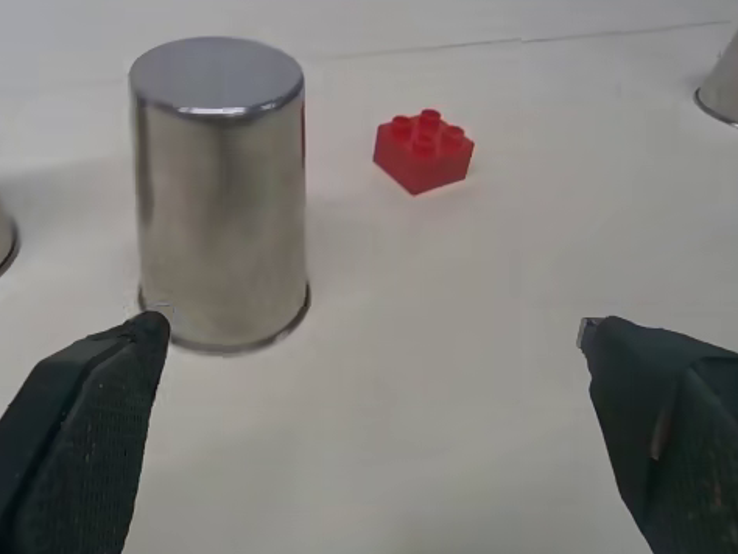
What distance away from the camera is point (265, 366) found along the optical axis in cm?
18.8

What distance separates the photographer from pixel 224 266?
0.174m

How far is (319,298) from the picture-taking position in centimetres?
21.3

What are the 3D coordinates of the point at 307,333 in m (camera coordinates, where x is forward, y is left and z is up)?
(0.200, 0.020, -0.019)

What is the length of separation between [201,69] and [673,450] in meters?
0.141

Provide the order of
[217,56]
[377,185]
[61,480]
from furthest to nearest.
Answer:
[377,185], [217,56], [61,480]

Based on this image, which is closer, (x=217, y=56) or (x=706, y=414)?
(x=706, y=414)

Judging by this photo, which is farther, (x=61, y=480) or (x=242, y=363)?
(x=242, y=363)

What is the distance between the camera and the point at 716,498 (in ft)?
0.227

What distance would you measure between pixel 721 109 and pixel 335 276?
0.266m

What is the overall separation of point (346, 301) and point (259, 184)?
0.063 m

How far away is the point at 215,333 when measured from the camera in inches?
7.39

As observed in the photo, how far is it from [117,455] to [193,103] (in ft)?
0.330

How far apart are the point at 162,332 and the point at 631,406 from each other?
7.2 centimetres

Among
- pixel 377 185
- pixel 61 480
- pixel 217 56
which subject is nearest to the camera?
pixel 61 480

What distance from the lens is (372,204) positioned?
10.12 inches

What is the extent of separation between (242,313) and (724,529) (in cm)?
14.1

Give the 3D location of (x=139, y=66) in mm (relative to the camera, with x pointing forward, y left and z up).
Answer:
(160, 61, 57)

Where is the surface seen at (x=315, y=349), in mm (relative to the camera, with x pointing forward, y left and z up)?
(196, 17, -23)

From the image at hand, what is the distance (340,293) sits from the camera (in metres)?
0.216

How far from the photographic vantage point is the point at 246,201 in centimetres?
16.6

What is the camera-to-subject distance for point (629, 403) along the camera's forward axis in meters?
0.086

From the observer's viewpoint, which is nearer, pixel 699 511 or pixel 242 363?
pixel 699 511
